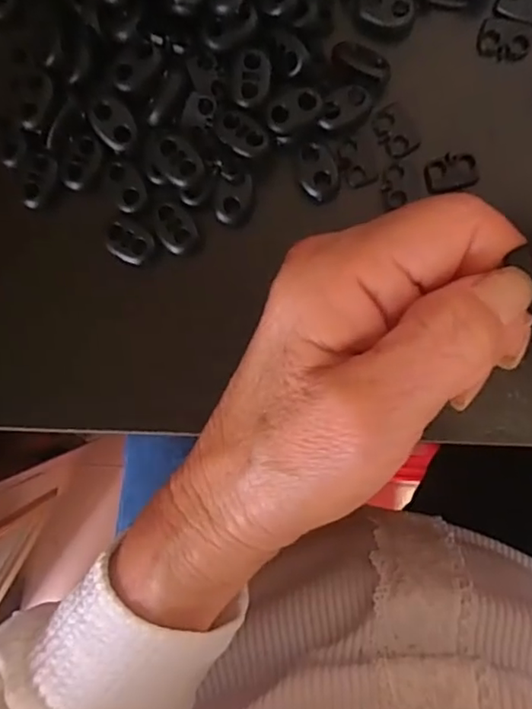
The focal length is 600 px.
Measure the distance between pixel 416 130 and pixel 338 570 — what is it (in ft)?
0.73

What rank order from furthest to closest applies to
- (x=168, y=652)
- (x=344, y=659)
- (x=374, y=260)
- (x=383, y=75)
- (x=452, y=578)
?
(x=452, y=578) → (x=344, y=659) → (x=383, y=75) → (x=168, y=652) → (x=374, y=260)

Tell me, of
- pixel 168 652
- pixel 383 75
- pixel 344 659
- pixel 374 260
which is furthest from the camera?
pixel 344 659

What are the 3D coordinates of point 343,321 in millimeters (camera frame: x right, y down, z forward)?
(19, -8, 145)

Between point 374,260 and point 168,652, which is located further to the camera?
point 168,652

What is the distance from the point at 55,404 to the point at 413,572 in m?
0.35

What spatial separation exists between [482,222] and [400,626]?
21.0cm

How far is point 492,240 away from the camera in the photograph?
15.1cm

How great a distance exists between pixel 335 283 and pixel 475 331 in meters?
0.03

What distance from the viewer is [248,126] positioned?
210mm

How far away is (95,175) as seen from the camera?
22.2cm

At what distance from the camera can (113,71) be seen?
0.704 feet

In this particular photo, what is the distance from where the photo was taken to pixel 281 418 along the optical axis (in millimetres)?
148

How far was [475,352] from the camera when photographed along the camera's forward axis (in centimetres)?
13.6

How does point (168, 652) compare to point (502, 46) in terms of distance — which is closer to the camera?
point (168, 652)

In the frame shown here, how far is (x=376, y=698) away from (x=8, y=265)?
39.2 centimetres

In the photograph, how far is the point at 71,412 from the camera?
548 millimetres

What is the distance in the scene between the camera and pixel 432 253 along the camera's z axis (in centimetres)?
14.6

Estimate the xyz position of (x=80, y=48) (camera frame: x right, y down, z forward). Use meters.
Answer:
(-0.066, -0.109, 0.212)

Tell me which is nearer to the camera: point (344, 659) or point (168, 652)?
point (168, 652)

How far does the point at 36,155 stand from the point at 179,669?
0.615 ft

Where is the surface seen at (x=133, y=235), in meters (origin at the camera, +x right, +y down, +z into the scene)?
(-0.048, -0.043, 0.218)

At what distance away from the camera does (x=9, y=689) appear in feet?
0.62
